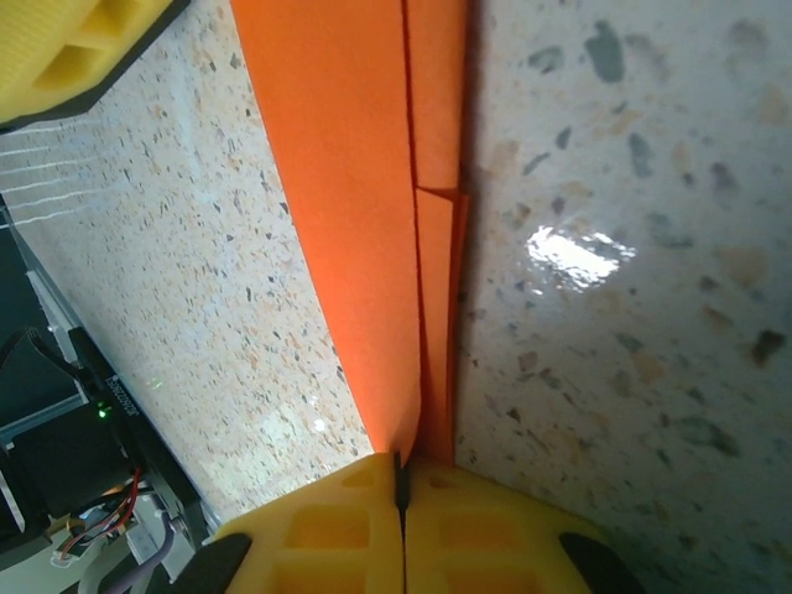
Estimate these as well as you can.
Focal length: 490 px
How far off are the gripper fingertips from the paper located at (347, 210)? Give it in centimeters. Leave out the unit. 5.3
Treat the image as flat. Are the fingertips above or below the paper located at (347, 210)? below
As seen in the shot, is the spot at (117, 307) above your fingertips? yes
